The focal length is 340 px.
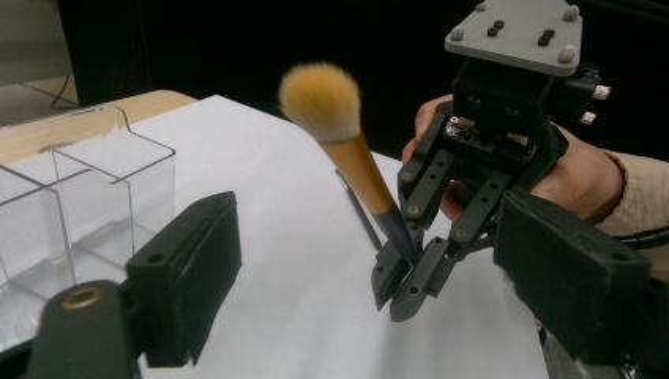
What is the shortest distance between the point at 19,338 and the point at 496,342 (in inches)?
12.44

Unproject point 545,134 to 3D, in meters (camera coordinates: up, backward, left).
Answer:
(0.029, -0.182, -0.114)

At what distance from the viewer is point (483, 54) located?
5.80 inches

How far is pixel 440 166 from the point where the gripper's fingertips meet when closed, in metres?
0.090

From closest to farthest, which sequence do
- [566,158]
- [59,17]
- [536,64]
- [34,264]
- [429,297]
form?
[536,64]
[34,264]
[566,158]
[429,297]
[59,17]

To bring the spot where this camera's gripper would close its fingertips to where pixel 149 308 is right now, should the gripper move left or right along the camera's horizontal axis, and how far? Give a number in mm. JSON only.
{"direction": "left", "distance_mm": 47}

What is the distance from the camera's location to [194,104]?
20.41 inches

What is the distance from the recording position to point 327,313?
0.858 feet

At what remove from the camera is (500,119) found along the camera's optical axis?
171mm

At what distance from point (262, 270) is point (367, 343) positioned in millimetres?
100

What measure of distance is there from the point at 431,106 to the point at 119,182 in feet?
0.641

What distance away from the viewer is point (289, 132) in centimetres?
52.5

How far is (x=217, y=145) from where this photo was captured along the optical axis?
0.432m

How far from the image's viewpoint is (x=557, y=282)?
69mm

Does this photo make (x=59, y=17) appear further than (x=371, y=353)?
Yes

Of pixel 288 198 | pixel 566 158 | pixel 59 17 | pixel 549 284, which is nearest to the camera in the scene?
pixel 549 284

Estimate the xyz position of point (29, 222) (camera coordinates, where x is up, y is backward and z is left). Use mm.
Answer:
(-15, -152, 136)

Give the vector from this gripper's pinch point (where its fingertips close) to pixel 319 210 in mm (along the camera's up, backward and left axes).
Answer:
(-17, -258, 26)

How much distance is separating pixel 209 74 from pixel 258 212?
97.9cm

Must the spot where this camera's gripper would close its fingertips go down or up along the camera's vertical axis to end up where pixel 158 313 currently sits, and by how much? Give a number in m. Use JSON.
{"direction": "down", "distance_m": 0.018}

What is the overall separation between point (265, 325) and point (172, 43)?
122.0cm

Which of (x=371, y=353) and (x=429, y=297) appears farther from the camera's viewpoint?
(x=429, y=297)

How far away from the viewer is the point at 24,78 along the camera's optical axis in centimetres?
126.6

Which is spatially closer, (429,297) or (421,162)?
(421,162)

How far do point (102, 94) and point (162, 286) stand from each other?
1392 mm

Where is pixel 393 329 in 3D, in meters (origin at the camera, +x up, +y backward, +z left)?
(-0.109, -0.265, -0.047)

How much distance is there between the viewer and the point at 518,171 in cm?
17.7
